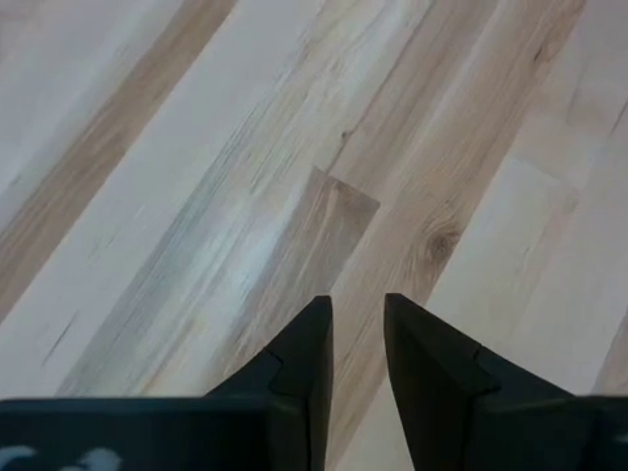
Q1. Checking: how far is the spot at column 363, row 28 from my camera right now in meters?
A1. It's roughly 0.244 m from the lens.

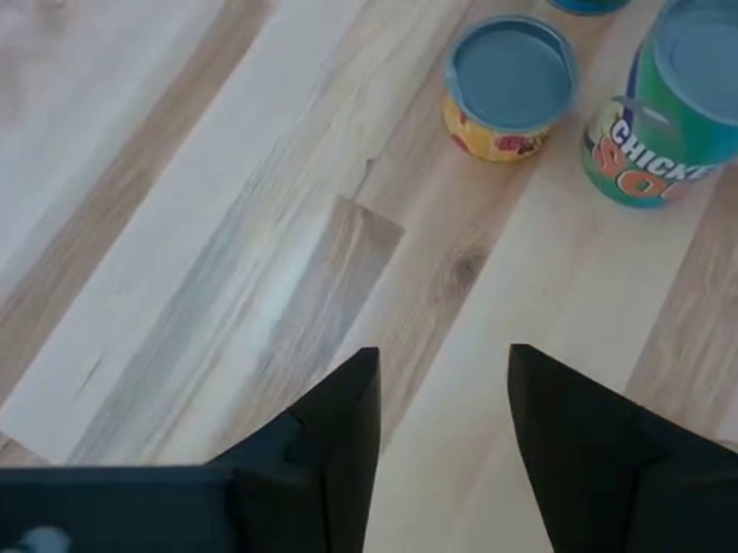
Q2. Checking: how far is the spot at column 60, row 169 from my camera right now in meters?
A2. It's roughly 0.281 m from the lens.

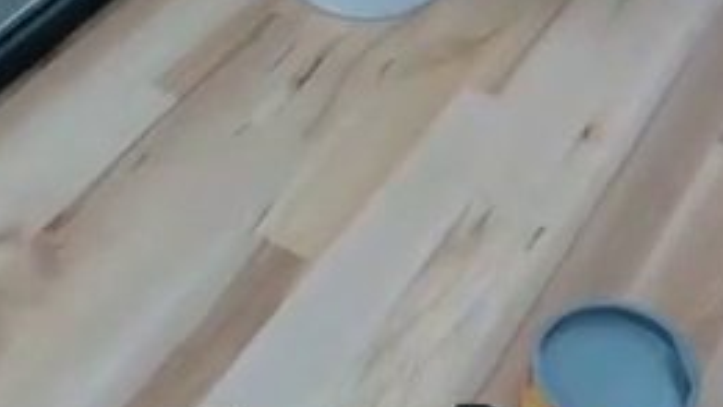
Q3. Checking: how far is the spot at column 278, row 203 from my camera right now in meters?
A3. It's roughly 0.465 m from the lens.

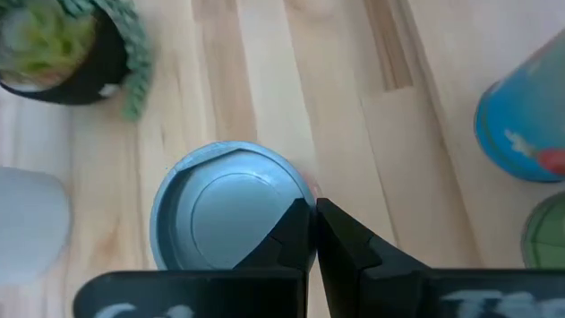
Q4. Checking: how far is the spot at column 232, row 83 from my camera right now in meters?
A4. It's roughly 0.259 m from the lens.

